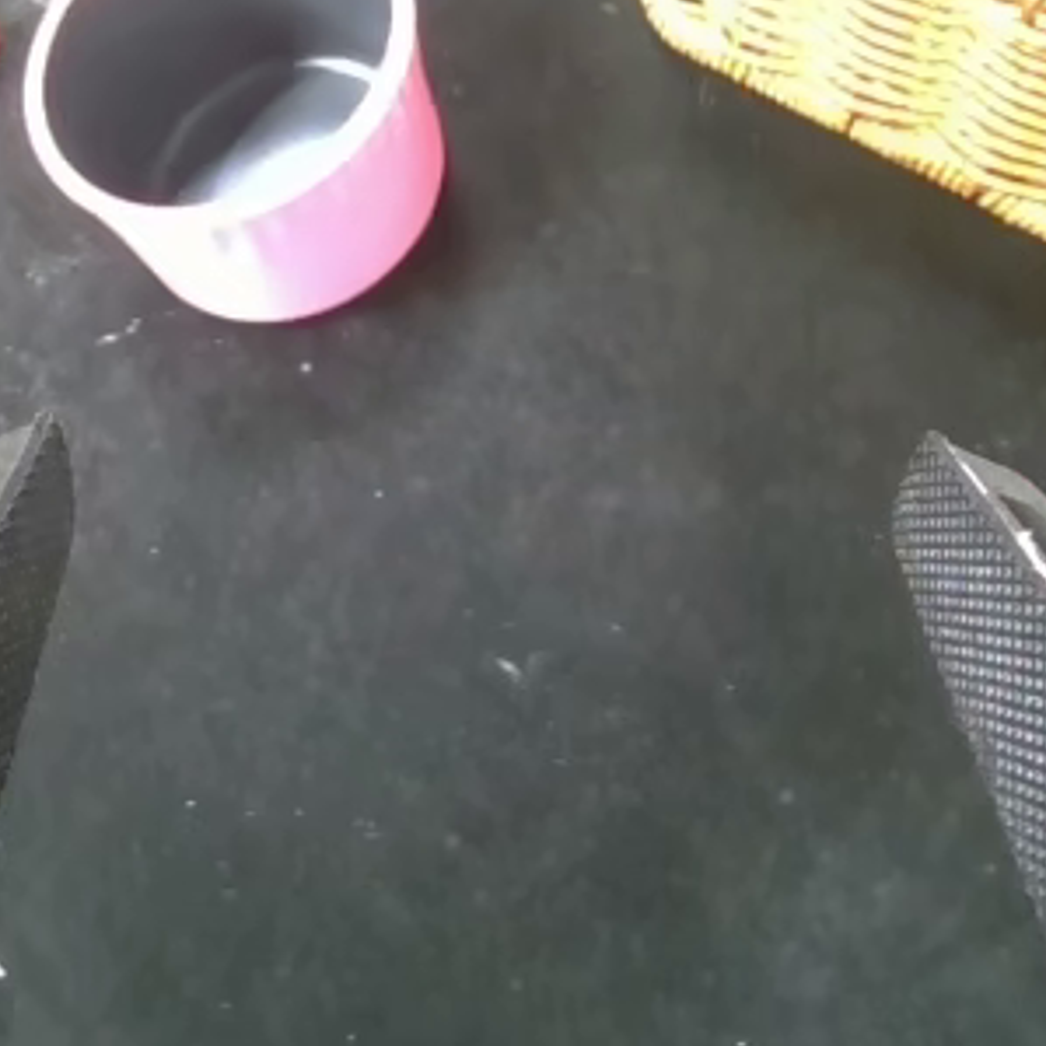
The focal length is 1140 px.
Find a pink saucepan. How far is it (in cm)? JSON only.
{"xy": [232, 110], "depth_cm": 30.1}
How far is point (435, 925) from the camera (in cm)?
23.3
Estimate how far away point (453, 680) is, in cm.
24.6
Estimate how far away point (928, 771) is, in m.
0.22
